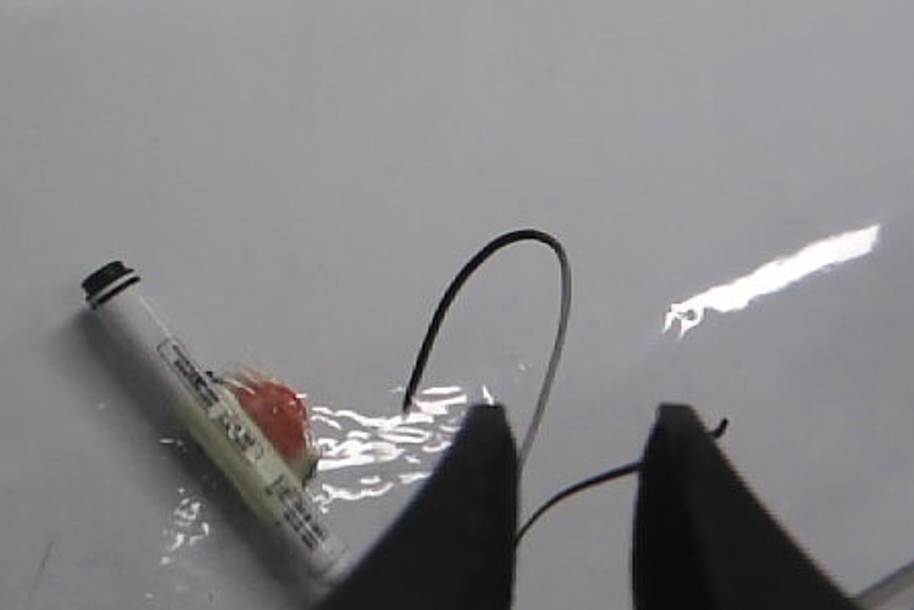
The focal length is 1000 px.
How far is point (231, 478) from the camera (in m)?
0.295
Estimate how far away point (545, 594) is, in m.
0.346
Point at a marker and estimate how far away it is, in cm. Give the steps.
Location: (231, 439)
Endpoints: (97, 272), (334, 565)
Span in pixels = √((334 − 97)² + (565 − 272)²) = 377 px
Actual span ≈ 11.2 cm
Depth = focal length × actual span ÷ span in pixels = 1000 × 11.2 ÷ 377 = 29.7 cm
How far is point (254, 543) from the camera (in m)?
0.304
